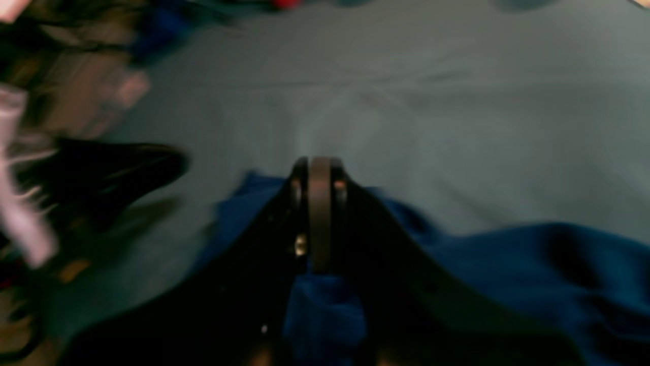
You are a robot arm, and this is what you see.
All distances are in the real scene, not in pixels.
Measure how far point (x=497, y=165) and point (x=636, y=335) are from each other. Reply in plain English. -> Going straight from point (x=497, y=165) to point (x=636, y=335) covers 12.4 centimeters.
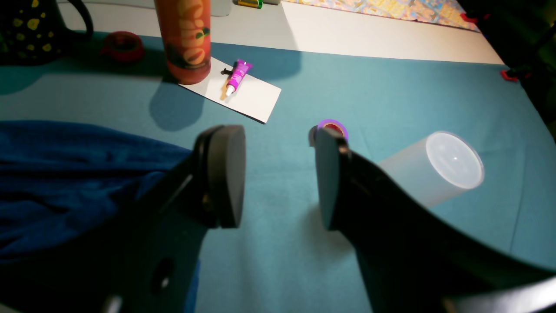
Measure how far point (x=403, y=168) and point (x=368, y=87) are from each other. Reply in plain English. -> Going straight from point (x=403, y=168) to point (x=368, y=87) covers 25.4 centimeters.
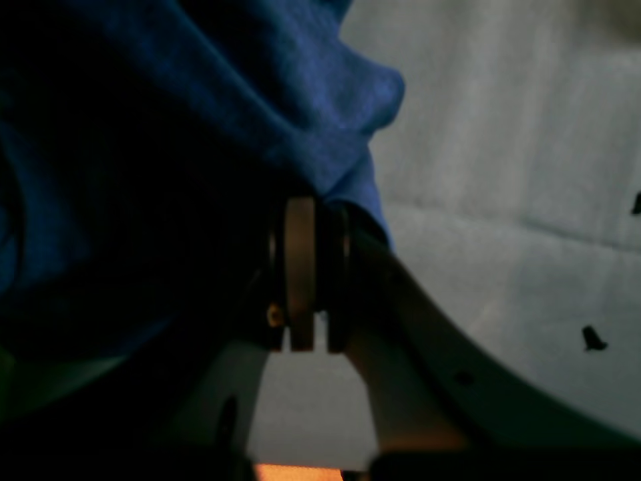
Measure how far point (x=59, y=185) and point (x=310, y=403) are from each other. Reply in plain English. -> Going straight from point (x=59, y=185) to point (x=310, y=403) covers 16.8 centimeters.
